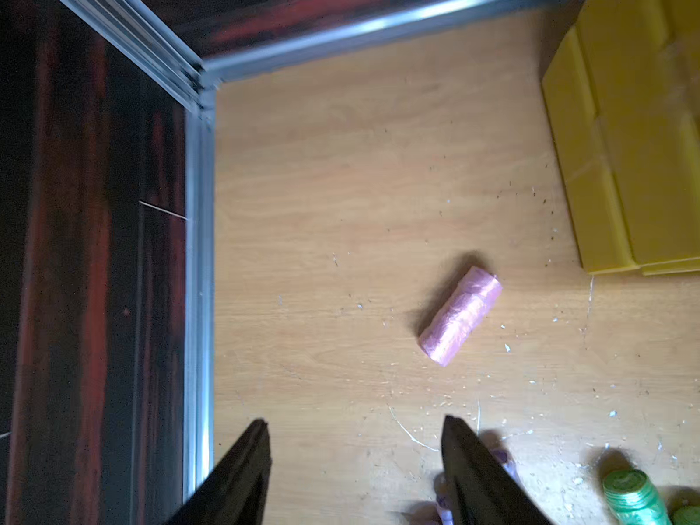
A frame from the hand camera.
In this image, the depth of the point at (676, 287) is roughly 11.1 inches.
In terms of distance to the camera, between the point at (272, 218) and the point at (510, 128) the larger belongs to the point at (272, 218).
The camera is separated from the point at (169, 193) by 16.8 inches.
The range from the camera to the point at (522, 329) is 12.2 inches.
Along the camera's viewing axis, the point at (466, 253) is 13.0 inches out.
